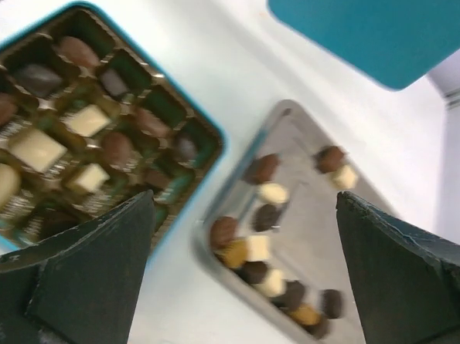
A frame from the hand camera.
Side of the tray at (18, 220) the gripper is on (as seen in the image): right
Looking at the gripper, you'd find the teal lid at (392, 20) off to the right in this shot.
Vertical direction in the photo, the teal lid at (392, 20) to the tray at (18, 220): down.
